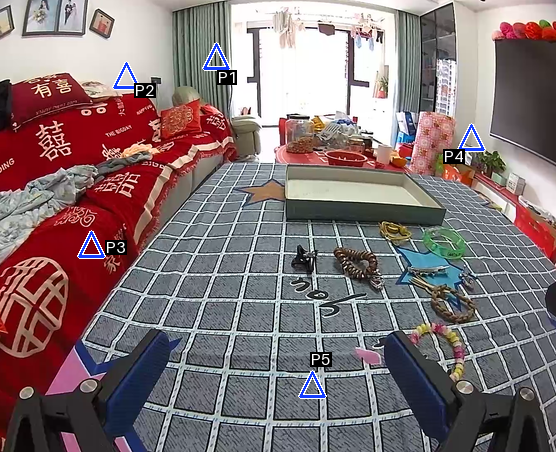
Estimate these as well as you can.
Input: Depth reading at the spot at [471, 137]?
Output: 7.3 ft.
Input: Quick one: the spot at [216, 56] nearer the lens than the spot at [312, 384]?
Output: No.
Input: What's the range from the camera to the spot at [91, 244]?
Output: 2.2 ft.
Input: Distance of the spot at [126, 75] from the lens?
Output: 6.3 ft.
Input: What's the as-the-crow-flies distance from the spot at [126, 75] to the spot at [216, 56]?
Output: 4.6 ft.
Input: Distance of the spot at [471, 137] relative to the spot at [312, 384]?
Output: 10.6 ft.
